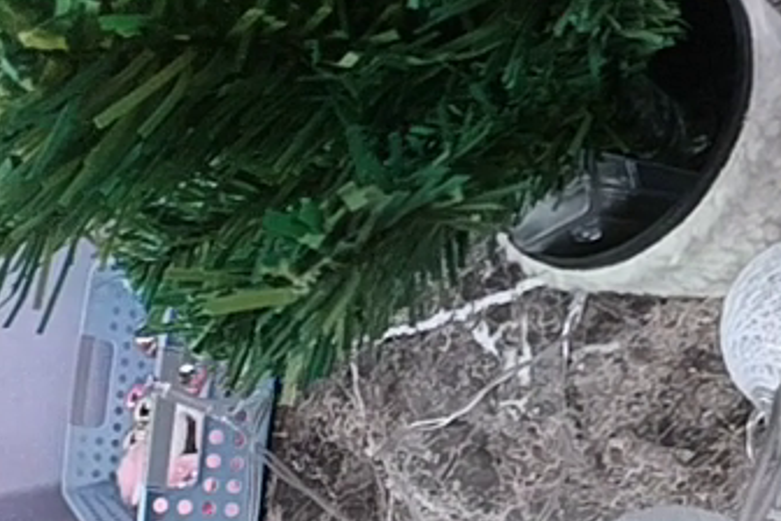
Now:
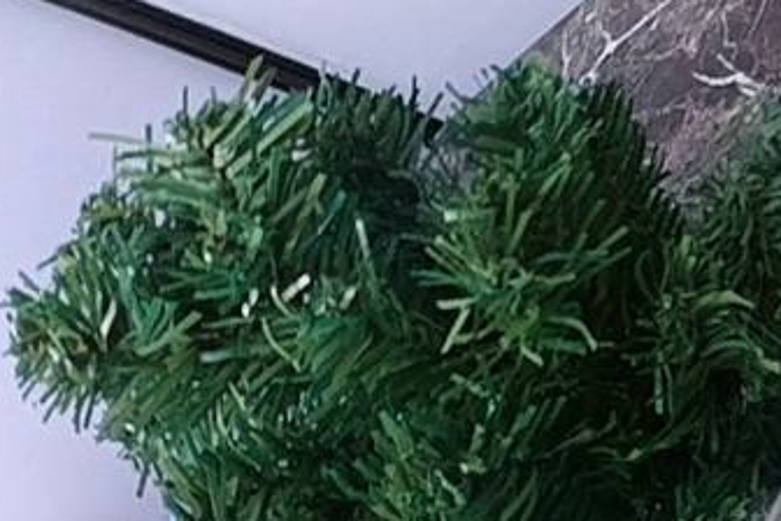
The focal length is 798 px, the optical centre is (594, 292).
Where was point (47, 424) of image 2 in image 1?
out of view
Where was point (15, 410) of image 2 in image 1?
out of view
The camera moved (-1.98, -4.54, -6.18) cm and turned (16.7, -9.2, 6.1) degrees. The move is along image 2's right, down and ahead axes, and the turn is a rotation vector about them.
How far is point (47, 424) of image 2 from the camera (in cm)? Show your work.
Same point in image 1: out of view, so can't triangulate
Estimated depth ~ 63.2 cm
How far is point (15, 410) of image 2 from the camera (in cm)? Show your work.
Same point in image 1: out of view, so can't triangulate
Estimated depth ~ 61.5 cm
